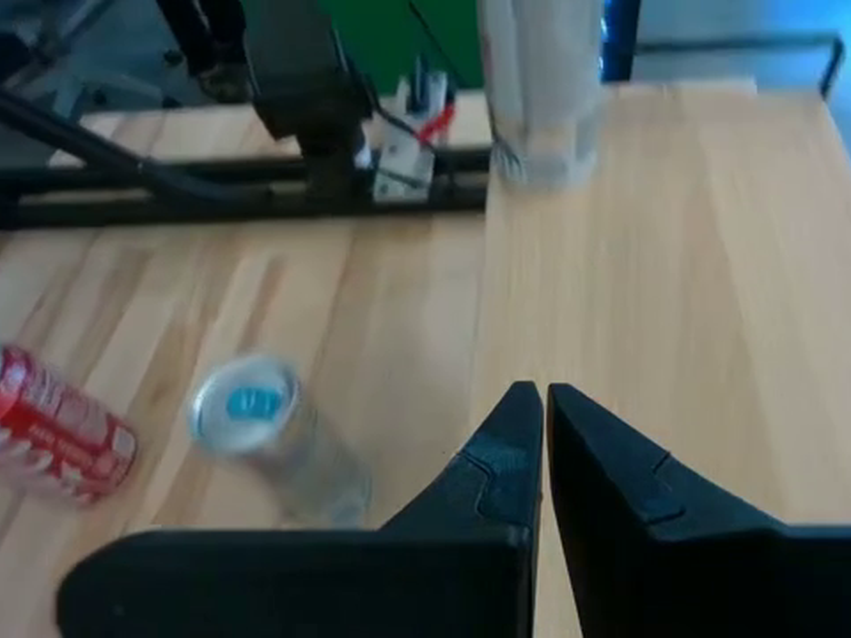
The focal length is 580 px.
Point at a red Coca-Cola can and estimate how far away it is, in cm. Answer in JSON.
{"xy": [23, 426], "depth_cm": 31.8}
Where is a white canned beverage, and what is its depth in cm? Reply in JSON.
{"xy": [259, 426], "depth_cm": 26.2}
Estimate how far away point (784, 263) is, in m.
0.271
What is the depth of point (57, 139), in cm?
47.6
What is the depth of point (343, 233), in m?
0.524
